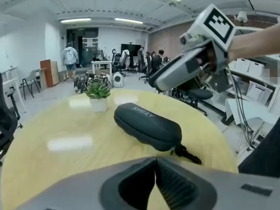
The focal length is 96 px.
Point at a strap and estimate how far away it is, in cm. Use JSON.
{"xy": [187, 154], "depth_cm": 17.4}
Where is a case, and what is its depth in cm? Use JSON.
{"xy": [147, 126], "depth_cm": 16.1}
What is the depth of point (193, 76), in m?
0.148
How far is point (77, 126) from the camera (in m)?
0.204
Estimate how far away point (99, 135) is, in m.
0.195
